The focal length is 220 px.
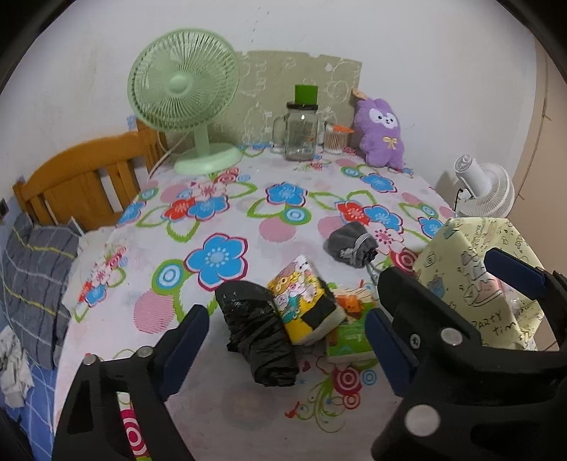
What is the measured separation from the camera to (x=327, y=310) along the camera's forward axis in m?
0.169

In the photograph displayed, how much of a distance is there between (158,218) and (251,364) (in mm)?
291

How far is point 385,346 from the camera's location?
7.7 cm

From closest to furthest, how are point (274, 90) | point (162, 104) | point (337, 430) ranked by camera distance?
point (337, 430), point (162, 104), point (274, 90)

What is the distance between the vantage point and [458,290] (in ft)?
0.552

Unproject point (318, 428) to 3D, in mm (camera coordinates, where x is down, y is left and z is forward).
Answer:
(153, -28, 136)

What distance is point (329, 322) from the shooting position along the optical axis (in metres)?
0.171

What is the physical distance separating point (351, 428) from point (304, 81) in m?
0.687

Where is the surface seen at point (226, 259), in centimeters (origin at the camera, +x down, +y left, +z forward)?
(1.4, 7.4, 26.8)

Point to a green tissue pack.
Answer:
(349,338)

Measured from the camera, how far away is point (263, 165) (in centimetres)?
46.9

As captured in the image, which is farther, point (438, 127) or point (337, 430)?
point (438, 127)

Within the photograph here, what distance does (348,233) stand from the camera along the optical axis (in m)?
0.260

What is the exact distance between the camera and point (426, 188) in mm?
454

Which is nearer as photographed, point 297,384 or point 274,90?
point 297,384

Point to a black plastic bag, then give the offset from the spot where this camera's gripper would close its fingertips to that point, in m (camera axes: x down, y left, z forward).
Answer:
(260, 336), offset (0.039, 0.021, 0.040)

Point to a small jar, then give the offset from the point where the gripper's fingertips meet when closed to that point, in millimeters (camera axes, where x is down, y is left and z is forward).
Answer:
(335, 138), offset (-323, -131, 382)

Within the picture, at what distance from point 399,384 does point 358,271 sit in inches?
8.12

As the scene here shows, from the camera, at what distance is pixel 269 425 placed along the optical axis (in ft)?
0.454

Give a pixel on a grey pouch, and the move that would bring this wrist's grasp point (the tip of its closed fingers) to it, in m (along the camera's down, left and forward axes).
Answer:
(350, 243), offset (-0.040, -0.077, 0.119)

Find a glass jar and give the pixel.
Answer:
(301, 131)

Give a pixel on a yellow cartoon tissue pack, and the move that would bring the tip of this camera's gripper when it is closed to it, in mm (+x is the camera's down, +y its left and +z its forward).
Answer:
[304, 305], offset (15, -16, 54)

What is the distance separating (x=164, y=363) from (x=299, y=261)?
16.2 centimetres
